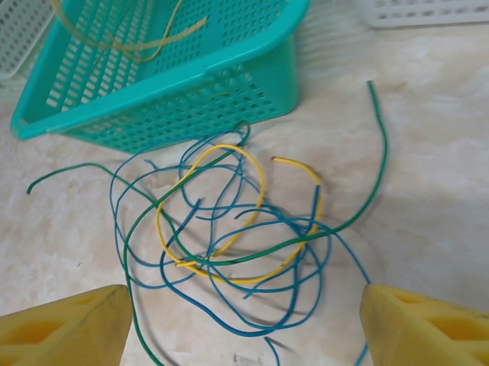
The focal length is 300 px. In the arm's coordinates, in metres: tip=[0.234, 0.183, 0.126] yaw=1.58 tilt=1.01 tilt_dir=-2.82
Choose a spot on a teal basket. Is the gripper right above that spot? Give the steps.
Teal basket: pixel (228, 75)
Going straight down, the gripper lands at: (328, 320)
Gap right in the picture ≈ -0.028 m
Gap up in the picture ≈ 0.142 m
Picture right, in the arm's axes = (cos(yaw), sin(yaw)) = (cos(1.58), sin(1.58)) = (-0.009, 1.000)
Picture up, in the arm's axes = (-sin(yaw), cos(yaw)) = (-1.000, -0.009)
Move = gap right · picture right + gap up · picture up = -0.028 · (-0.009, 1.000) + 0.142 · (-1.000, -0.009) = (-0.142, -0.029) m
Target = tip + move = (0.234, 0.183) + (-0.142, -0.029) = (0.092, 0.154) m
Distance to move = √((-0.142)² + (-0.029)²) = 0.145 m
Lined up (within 0.02 m)? 0.145 ≥ 0.02, so no
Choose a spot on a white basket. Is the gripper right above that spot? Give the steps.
White basket: pixel (380, 13)
Going straight down, the gripper lands at: (328, 320)
Gap right in the picture ≈ 0.076 m
Gap up in the picture ≈ 0.213 m
Picture right, in the arm's axes = (cos(yaw), sin(yaw)) = (cos(1.58), sin(1.58)) = (-0.009, 1.000)
Picture up, in the arm's axes = (-sin(yaw), cos(yaw)) = (-1.000, -0.009)
Move = gap right · picture right + gap up · picture up = 0.076 · (-0.009, 1.000) + 0.213 · (-1.000, -0.009) = (-0.214, 0.074) m
Target = tip + move = (0.234, 0.183) + (-0.214, 0.074) = (0.020, 0.257) m
Distance to move = √((-0.214)² + 0.074²) = 0.226 m
Lined up (within 0.02 m)? 0.226 ≥ 0.02, so no
